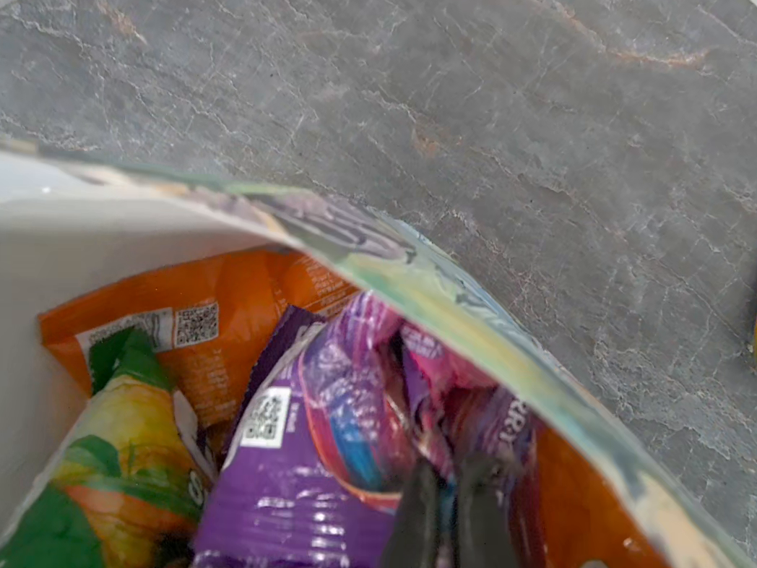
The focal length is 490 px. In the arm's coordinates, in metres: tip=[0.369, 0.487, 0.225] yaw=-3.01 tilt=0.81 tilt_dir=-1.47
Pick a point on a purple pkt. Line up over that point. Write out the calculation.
Purple pkt: pixel (304, 506)
Spot straight below the gripper: (442, 492)
Offset right in the image ≈ -0.027 m
Offset up in the image ≈ -0.001 m
Image right, in the arm's axes = (cos(yaw), sin(yaw)) = (cos(-3.01), sin(-3.01)) = (-0.991, -0.131)
Image up, in the arm's axes = (-sin(yaw), cos(yaw)) = (0.131, -0.991)
Move = offset right × image right + offset up × image up = -0.027 × (-0.991, -0.131) + (-0.001) × (0.131, -0.991) = (0.027, 0.005) m
Target = tip + move = (0.369, 0.487) + (0.027, 0.005) = (0.396, 0.492) m
Distance to move = √(0.027² + 0.005²) = 0.027 m
Lined up to begin with (within 0.02 m)? 0.027 ≥ 0.02, so no
